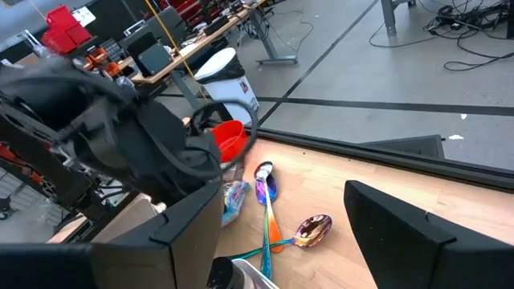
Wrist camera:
[INFO] the spoon seen at (315, 227) z-depth (cm): 35.9
[INFO] the spoon seen at (315, 227) left/right of gripper: right
[INFO] wrist image vertical delta from the gripper axis to the spoon seen at (315, 227) (cm; positive means up): -17.6
